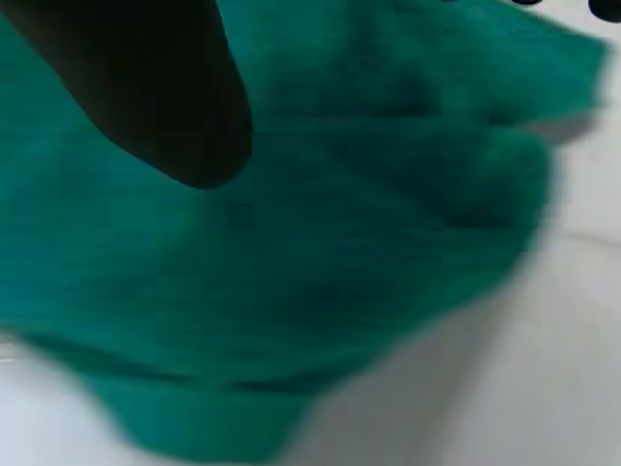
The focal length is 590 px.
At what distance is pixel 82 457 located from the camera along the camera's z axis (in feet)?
0.545

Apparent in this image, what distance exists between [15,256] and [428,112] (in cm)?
19.9

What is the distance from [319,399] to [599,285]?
5.34 inches

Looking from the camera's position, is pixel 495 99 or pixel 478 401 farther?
pixel 495 99

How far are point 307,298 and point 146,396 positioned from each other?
2.43 inches

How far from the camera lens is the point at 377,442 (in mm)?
181

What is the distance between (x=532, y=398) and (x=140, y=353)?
0.131 m

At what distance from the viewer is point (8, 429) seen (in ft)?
0.550

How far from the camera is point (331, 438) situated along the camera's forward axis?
179 mm

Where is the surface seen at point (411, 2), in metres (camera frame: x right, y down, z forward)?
(0.067, -0.153, 0.377)

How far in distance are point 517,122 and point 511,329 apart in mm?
138

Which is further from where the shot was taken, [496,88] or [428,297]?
[496,88]

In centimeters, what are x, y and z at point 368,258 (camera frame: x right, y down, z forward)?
(2.3, 1.0, 22.7)

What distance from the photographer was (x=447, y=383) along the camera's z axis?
199 mm

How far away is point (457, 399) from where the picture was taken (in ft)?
0.642

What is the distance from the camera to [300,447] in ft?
0.580

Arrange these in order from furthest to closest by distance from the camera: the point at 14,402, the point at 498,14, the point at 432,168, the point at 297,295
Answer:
the point at 498,14, the point at 432,168, the point at 297,295, the point at 14,402

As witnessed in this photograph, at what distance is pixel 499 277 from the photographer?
0.234 metres

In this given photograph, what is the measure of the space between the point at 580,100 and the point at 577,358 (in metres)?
0.192

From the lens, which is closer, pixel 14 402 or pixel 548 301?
pixel 14 402

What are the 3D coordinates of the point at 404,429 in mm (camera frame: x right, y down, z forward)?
(29, 61, 185)

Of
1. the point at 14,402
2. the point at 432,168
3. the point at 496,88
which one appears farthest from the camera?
the point at 496,88

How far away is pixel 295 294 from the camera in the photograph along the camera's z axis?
0.210 meters
